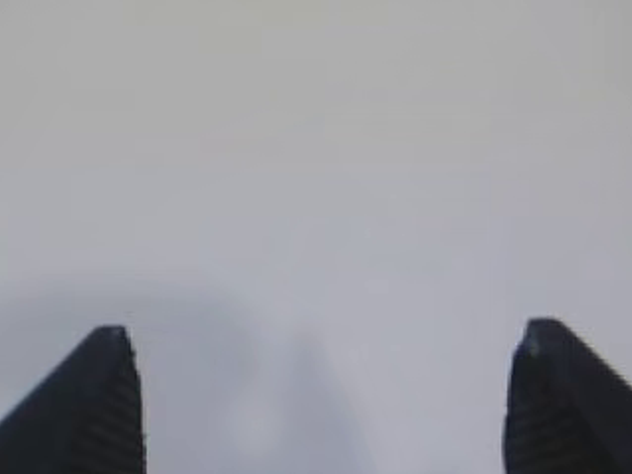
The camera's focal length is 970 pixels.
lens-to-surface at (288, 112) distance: 379 mm
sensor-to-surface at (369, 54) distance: 392 mm
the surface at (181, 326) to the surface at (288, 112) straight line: 96 mm
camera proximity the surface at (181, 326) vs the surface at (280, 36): the surface at (181, 326)
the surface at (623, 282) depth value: 347 mm
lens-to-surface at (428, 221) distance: 357 mm
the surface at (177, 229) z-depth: 354 mm
